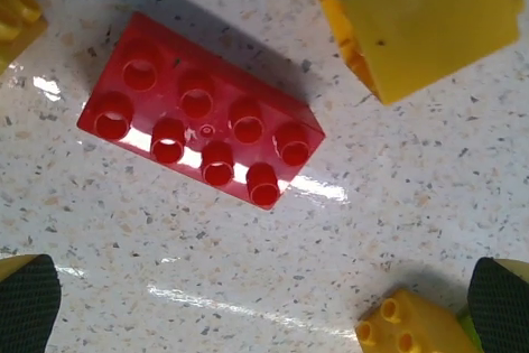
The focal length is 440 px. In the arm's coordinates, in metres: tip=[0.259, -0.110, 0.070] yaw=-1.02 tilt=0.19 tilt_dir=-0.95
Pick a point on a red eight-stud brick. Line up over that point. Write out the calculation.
Red eight-stud brick: at (203, 127)
Spot straight below the gripper: (239, 178)
Gap right in the image ≈ -0.010 m
Gap up in the image ≈ 0.017 m
Image right, in the arm's axes = (cos(yaw), sin(yaw)) = (cos(-1.02), sin(-1.02)) = (0.523, -0.852)
Image up, in the arm's axes = (-sin(yaw), cos(yaw)) = (0.852, 0.523)
Move = gap right * image right + gap up * image up = -0.010 * (0.523, -0.852) + 0.017 * (0.852, 0.523) = (0.009, 0.017) m
Goal = tip + move = (0.259, -0.110) + (0.009, 0.017) = (0.268, -0.093) m
Length of the move = sqrt(0.009^2 + 0.017^2) = 0.019 m
Lined up already (within 0.02 m)? 0.019 < 0.02, so yes
